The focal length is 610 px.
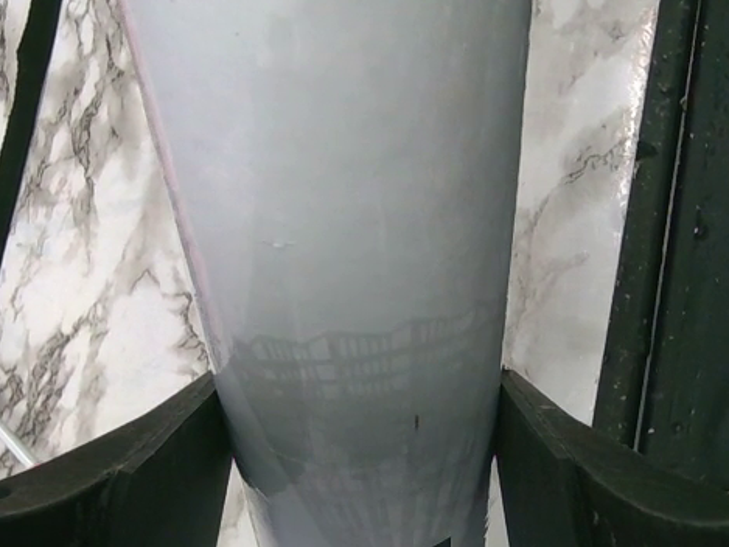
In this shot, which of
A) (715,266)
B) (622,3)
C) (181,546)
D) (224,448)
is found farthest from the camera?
(622,3)

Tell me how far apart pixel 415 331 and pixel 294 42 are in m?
0.046

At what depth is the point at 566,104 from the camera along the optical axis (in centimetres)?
31.5

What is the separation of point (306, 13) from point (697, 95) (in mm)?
293

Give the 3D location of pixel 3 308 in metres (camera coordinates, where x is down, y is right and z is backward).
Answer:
(0.021, -0.210, -0.362)

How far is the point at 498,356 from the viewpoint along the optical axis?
11.9 centimetres

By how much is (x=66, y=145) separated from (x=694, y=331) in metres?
0.361

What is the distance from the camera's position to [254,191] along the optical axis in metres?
0.089

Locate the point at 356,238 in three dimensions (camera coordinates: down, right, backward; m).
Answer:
(-0.005, -0.001, -0.090)

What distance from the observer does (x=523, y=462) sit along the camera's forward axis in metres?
0.111

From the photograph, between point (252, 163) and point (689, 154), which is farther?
point (689, 154)

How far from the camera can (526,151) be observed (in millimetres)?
316

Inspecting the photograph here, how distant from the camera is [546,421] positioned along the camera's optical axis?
0.104m

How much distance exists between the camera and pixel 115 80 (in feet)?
1.199

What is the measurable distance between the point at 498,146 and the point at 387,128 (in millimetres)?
21

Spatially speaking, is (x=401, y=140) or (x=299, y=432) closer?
(x=401, y=140)

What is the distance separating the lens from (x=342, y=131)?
8.4 cm

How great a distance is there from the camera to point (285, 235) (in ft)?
0.298

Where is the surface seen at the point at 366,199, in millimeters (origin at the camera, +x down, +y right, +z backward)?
(-10, 0, -88)

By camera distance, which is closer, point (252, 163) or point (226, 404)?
point (252, 163)

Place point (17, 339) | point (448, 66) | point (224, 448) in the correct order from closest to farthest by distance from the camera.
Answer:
point (448, 66)
point (224, 448)
point (17, 339)

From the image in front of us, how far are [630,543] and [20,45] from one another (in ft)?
1.404
